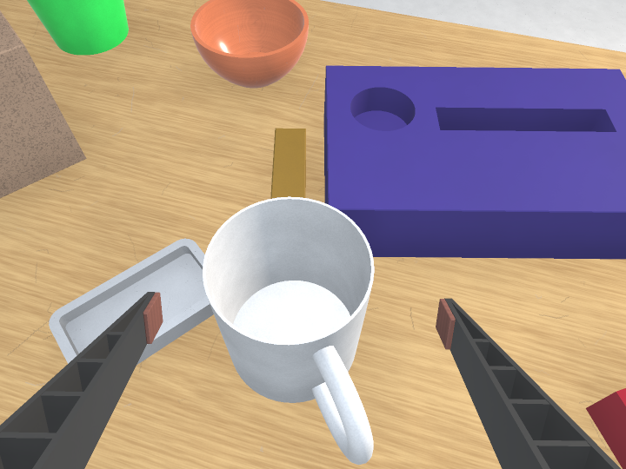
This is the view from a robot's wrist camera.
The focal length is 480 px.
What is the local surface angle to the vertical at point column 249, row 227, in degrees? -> Approximately 0°.
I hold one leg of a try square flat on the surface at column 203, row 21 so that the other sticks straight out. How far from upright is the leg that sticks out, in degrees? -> Approximately 83°.
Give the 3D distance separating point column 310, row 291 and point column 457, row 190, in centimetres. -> Approximately 10.1 centimetres.
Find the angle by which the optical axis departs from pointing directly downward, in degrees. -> Approximately 34°.
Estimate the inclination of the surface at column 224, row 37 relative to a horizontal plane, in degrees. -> Approximately 57°.
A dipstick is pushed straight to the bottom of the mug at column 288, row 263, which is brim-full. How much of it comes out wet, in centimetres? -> Approximately 7.7 centimetres.
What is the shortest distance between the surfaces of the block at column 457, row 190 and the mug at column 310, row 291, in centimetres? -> Approximately 2.1 centimetres.
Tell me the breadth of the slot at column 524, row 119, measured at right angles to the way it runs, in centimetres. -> Approximately 2.1 centimetres.
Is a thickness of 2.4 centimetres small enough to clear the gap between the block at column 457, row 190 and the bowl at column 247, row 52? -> Yes.
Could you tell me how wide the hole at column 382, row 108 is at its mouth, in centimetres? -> Approximately 4.1 centimetres.
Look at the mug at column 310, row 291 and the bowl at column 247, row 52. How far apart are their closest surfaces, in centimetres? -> Approximately 15.9 centimetres.
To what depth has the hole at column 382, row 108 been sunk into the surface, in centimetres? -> Approximately 2.0 centimetres.
